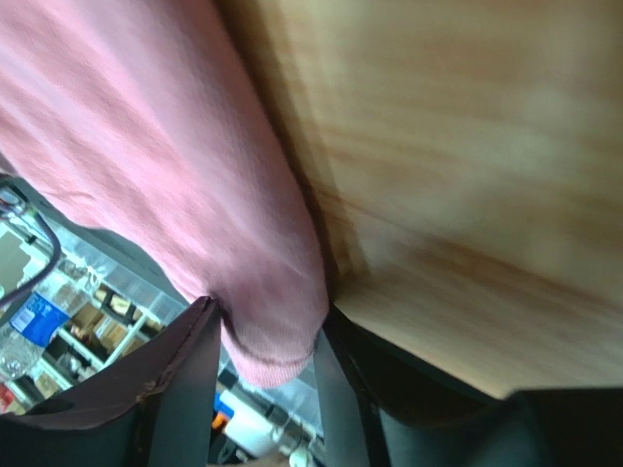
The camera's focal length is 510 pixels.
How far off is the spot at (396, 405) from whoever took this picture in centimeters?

~7.0cm

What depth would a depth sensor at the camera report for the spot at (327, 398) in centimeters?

~12.2cm

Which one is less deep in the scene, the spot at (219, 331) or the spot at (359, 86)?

the spot at (359, 86)

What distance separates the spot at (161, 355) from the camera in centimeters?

~9.5cm

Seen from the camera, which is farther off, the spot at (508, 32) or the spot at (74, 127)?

the spot at (74, 127)

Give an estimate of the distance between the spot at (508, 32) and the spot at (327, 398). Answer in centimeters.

~9.7cm

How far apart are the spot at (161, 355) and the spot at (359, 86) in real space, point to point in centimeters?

~6.3cm

